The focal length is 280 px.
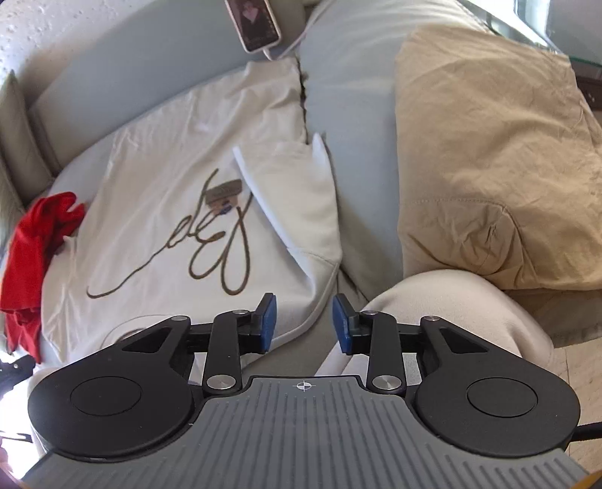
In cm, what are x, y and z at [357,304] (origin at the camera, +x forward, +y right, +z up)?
(22.9, 4.2, -5.6)

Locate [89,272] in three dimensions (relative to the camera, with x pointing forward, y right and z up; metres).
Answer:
(0.300, -0.302, -0.048)

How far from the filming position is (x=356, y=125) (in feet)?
0.91

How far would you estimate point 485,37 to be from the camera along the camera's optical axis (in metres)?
0.18

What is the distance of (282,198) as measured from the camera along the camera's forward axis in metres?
0.28

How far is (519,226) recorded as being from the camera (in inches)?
5.01

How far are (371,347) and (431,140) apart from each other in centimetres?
16.3

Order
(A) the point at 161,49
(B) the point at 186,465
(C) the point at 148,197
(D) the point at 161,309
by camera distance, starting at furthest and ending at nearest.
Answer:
(A) the point at 161,49 > (C) the point at 148,197 > (D) the point at 161,309 > (B) the point at 186,465

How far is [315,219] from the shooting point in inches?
10.24

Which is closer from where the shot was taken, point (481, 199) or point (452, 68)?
point (481, 199)

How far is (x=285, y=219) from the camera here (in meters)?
0.27

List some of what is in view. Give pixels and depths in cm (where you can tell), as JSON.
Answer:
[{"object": "tag", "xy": [223, 193], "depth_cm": 30.7}, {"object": "tan cushion", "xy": [489, 158], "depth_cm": 15.0}, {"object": "pale trouser knee", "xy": [444, 312]}, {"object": "white shirt", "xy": [169, 158], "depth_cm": 40.5}]

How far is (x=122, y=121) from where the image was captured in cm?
57.1

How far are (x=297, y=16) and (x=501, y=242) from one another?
22.59 inches

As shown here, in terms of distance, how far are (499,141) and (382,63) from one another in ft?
0.65

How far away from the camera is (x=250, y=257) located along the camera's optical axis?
251mm

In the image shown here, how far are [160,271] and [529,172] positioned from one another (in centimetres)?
33.9

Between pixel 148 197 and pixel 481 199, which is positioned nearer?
pixel 481 199
